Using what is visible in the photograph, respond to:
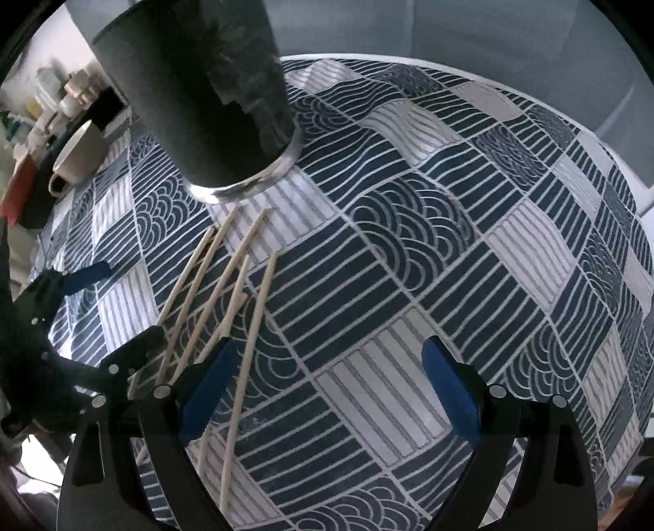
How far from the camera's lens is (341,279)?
0.150 meters

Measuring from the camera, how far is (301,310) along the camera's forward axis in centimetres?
14.6

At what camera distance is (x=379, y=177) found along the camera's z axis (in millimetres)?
172

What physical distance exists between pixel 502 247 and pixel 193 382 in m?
0.195

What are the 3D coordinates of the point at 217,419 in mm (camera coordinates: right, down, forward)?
(-68, 93, 127)

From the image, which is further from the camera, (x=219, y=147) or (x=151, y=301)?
(x=151, y=301)

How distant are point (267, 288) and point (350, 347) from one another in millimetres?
61

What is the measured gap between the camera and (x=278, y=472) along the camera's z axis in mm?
114

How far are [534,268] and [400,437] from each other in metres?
0.148

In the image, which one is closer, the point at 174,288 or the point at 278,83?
the point at 278,83

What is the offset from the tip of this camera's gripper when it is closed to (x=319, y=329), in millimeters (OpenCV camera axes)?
(-5, -4, 12)

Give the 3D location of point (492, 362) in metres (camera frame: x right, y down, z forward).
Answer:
(0.102, 0.056, 0.122)

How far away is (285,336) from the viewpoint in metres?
0.142

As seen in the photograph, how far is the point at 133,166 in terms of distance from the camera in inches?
8.82

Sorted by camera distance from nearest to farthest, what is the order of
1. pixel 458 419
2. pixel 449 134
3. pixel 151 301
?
pixel 458 419
pixel 151 301
pixel 449 134

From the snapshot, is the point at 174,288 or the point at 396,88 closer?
the point at 174,288

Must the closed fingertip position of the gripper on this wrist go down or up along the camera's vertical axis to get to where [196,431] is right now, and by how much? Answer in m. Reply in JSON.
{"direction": "down", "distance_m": 0.017}

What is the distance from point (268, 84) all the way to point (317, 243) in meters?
0.109

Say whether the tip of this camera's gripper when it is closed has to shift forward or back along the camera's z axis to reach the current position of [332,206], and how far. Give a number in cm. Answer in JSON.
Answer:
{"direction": "forward", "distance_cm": 3.9}

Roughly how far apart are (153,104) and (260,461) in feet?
0.721

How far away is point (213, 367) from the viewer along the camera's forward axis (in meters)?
0.087

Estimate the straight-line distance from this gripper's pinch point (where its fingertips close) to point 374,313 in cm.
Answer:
3.2

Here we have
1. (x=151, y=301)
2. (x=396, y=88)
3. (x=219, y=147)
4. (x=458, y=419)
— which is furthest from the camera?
(x=396, y=88)

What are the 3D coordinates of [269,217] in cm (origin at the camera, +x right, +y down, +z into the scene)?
(-3.9, -3.8, 17.1)

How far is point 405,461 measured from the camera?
0.109 m

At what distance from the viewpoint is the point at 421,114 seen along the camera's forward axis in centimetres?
19.6

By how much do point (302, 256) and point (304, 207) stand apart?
37 millimetres
